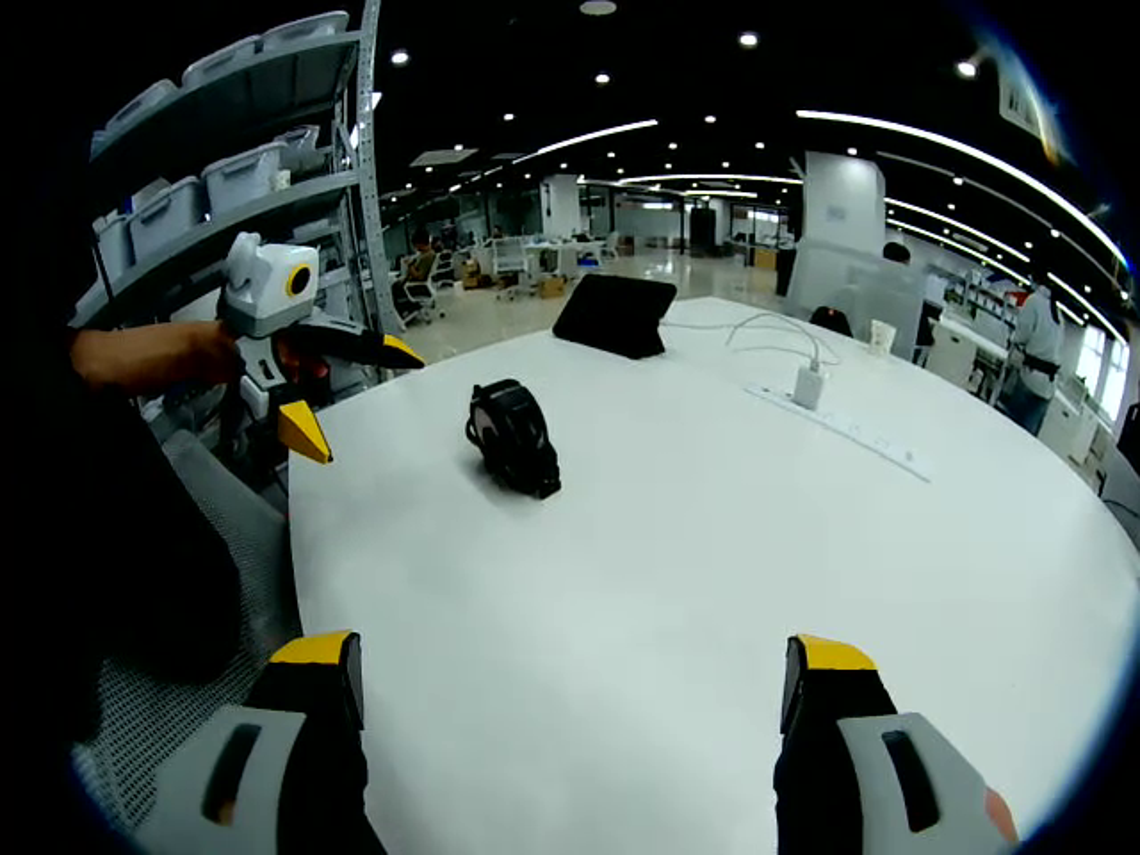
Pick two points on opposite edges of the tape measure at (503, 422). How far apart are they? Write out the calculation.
True span ≈ 10.3 cm
Edges: (491, 383), (527, 493)
Apparent span = sqrt((527 - 491)^2 + (493 - 383)^2) = 116 px
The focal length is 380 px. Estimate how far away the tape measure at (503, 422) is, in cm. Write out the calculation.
Depth = focal length * true span / apparent span = 380 * 10.3 / 116 = 33.7 cm
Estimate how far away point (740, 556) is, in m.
0.257
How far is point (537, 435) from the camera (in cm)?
32.1
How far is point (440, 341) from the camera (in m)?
3.074
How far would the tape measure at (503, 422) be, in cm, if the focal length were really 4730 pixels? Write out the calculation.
Depth = focal length * true span / apparent span = 4730 * 10.3 / 116 = 420.0 cm
